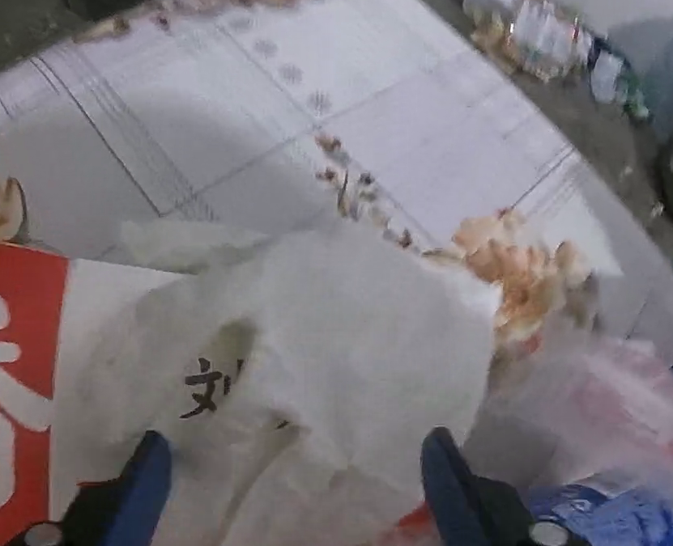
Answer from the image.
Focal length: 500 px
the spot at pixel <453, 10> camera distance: 122.2 cm.
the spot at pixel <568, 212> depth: 28.1 cm.
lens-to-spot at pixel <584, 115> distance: 113.9 cm.
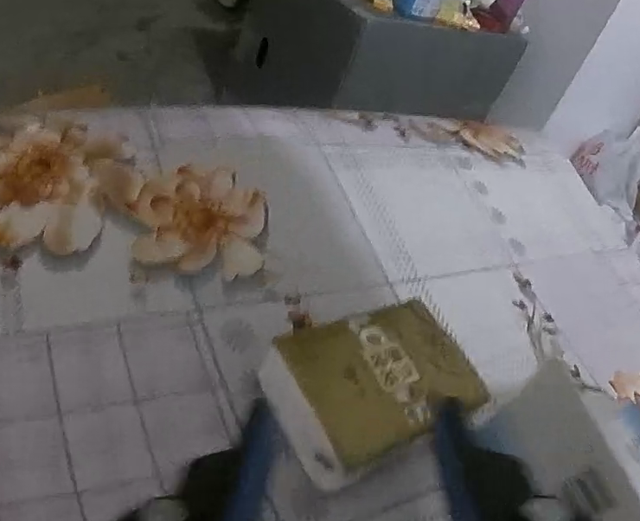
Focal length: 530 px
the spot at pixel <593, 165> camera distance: 138.9 cm.
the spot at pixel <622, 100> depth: 136.0 cm.
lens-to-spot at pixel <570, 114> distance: 129.6 cm.
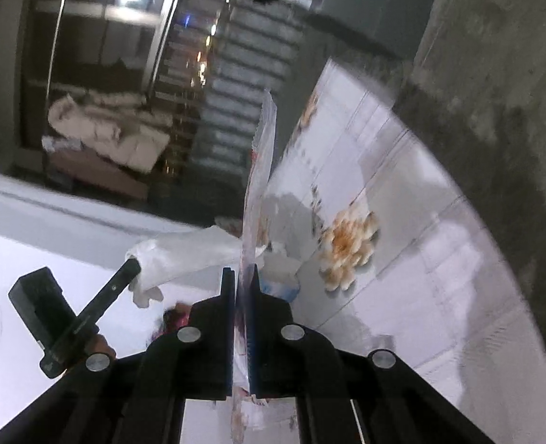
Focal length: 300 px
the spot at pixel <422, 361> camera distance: 17.8 cm.
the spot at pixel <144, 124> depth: 193.3 cm.
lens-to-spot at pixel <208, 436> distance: 57.2 cm.
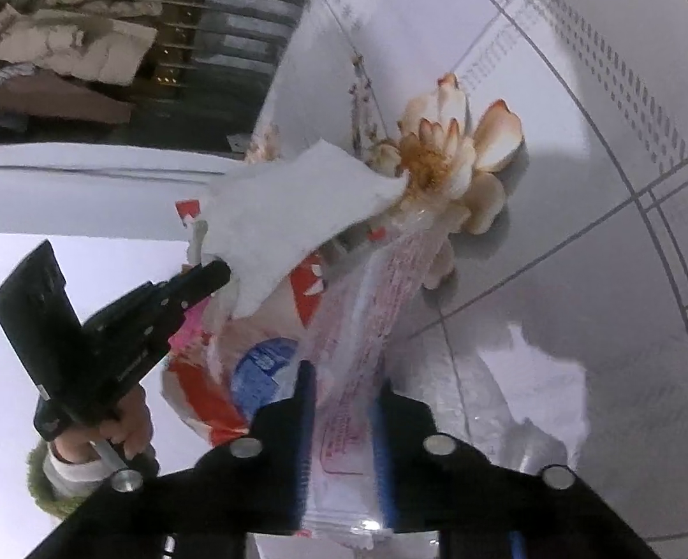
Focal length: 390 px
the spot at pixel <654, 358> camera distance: 7.1 cm.
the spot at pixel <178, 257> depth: 146.9 cm.
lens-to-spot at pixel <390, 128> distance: 17.6 cm.
